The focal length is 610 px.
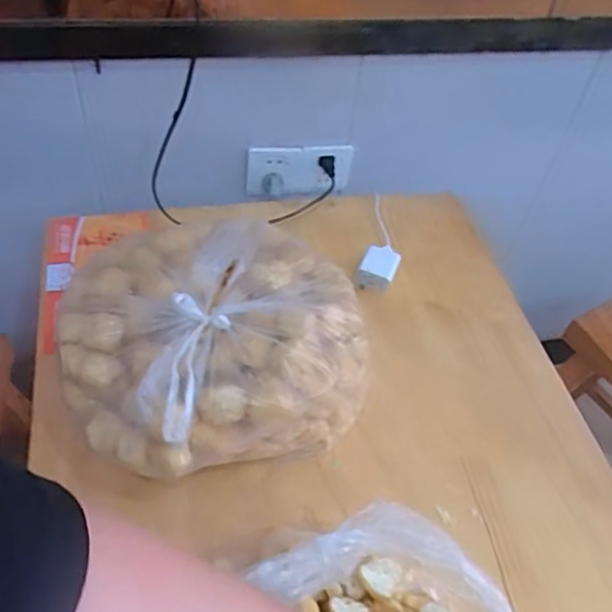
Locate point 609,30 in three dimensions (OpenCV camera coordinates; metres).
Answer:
(0.539, -0.489, 1.092)

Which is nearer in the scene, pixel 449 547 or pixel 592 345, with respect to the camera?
pixel 449 547

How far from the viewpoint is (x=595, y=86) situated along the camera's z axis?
1.164 m

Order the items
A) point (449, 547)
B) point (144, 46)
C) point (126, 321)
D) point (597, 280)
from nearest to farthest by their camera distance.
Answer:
1. point (449, 547)
2. point (126, 321)
3. point (144, 46)
4. point (597, 280)

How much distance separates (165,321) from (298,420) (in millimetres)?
157

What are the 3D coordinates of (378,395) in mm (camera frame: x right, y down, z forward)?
(83, 103, 707)

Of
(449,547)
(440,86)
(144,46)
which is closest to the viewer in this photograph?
(449,547)

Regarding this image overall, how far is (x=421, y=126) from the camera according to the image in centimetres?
111.6

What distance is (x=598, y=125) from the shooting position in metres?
1.233

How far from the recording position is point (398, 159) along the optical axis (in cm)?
114.6

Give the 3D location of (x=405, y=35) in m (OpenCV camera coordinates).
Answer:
(0.157, -0.428, 0.973)

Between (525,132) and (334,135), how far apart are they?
0.411 metres

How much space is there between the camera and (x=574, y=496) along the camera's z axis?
65.7 cm

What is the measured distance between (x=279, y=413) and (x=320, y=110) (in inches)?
25.00

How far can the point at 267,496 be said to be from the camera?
0.639 meters

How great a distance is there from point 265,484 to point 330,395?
0.136 metres

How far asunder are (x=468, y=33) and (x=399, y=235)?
382 millimetres

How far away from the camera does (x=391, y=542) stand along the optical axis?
0.468 meters

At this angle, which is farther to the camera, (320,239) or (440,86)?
(440,86)

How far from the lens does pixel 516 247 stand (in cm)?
143.3

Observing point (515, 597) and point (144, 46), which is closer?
point (515, 597)

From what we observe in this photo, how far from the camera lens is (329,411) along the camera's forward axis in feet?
1.948

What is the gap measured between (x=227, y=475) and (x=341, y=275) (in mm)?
238
